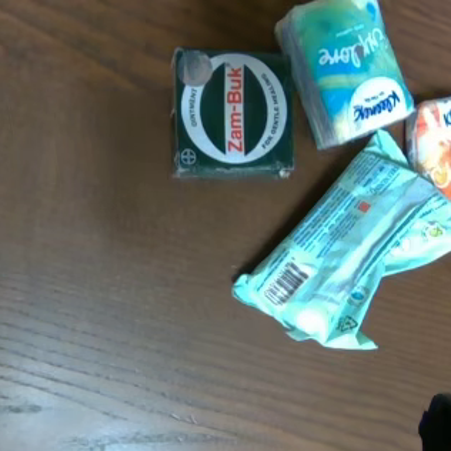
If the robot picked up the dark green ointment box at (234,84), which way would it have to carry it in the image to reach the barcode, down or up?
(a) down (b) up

a

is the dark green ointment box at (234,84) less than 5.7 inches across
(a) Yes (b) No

a

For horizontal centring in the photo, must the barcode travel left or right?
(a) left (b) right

a

